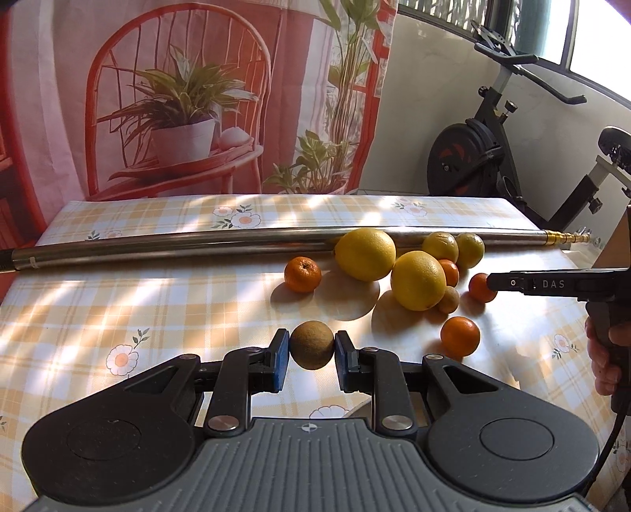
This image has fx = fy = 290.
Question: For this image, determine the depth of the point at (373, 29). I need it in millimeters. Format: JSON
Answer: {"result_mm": 660}

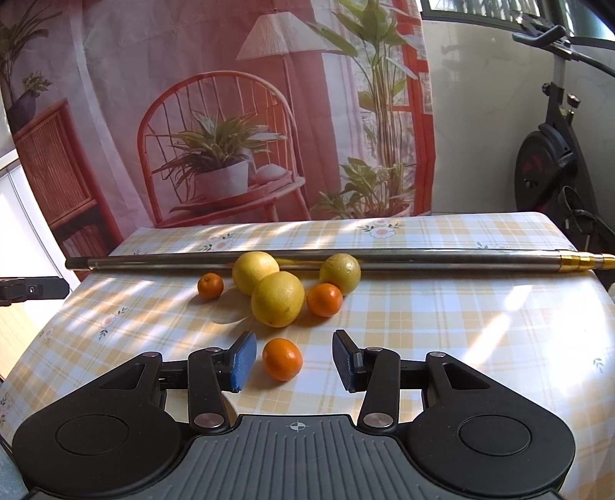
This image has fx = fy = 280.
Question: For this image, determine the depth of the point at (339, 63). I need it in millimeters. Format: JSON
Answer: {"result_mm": 614}

